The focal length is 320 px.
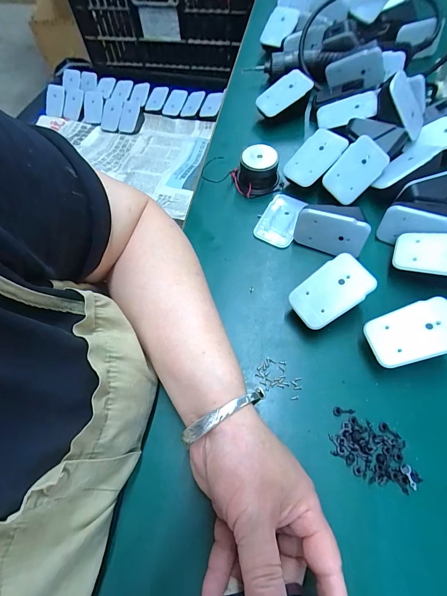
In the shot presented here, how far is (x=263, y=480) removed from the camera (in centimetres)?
18.2

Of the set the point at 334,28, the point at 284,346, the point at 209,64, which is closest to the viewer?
the point at 284,346

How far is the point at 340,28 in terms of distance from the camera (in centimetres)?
43.0

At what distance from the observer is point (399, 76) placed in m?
0.346

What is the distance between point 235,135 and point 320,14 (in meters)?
0.210

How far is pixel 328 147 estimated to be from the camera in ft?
1.167

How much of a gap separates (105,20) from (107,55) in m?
0.102

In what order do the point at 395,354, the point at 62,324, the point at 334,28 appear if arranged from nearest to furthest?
the point at 62,324
the point at 395,354
the point at 334,28

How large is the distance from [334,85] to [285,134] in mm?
87

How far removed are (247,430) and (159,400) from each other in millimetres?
93

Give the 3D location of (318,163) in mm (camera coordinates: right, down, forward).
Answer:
(105, -149, 355)

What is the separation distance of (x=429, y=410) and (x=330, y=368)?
84mm

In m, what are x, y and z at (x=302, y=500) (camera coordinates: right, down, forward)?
(0.047, 0.120, 0.189)

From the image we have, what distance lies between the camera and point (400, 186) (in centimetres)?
33.6

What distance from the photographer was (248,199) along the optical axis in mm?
379

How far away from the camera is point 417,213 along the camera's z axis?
30.5cm

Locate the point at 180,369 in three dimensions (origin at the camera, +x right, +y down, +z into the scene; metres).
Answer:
(-0.030, 0.050, 0.223)

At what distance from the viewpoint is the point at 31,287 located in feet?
0.558

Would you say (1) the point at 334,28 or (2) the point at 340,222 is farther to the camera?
(1) the point at 334,28

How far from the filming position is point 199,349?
0.224m

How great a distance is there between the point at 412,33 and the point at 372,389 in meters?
0.496

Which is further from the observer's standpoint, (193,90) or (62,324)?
(193,90)

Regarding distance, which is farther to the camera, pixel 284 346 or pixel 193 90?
pixel 193 90
